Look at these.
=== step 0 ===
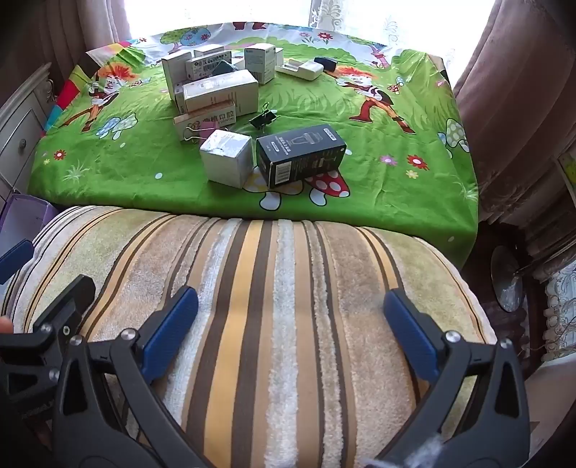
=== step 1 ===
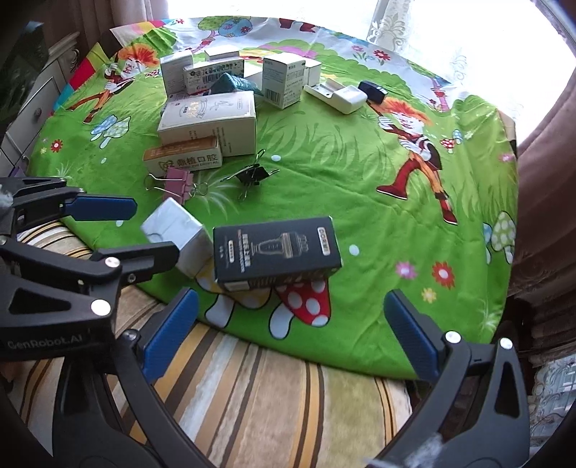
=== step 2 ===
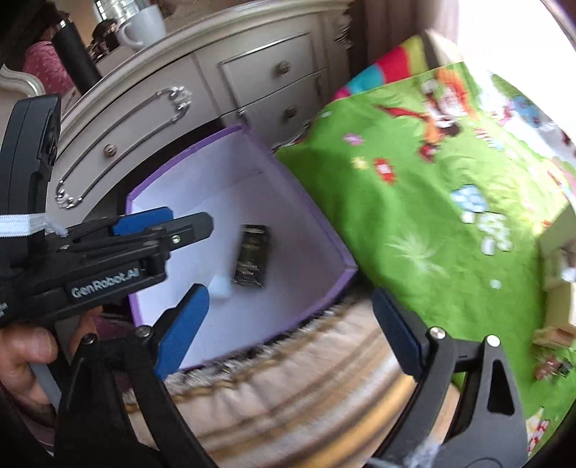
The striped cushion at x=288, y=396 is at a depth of 105 millimeters.
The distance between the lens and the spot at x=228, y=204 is 393 millimeters.
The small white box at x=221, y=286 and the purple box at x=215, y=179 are 200 millimeters apart.
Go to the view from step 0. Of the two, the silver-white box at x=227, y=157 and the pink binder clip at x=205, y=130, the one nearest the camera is the silver-white box.
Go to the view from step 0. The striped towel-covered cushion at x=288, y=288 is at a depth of 113 millimeters.
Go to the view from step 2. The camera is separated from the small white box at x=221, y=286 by 307 millimeters.
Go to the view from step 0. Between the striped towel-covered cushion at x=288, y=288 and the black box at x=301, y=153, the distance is 128 millimeters.
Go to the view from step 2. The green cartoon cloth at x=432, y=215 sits 197 millimeters from the camera.
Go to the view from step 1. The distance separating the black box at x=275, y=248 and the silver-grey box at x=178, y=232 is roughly 65 millimeters.
